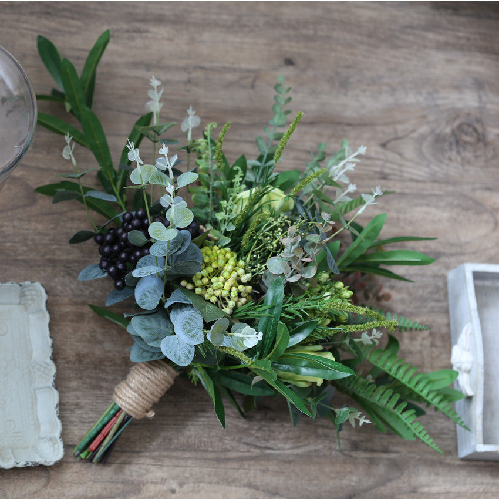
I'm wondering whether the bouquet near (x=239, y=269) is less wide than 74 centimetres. yes
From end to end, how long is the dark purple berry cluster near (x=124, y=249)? ~7.7 centimetres
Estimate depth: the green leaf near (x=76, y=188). ~61.1 centimetres
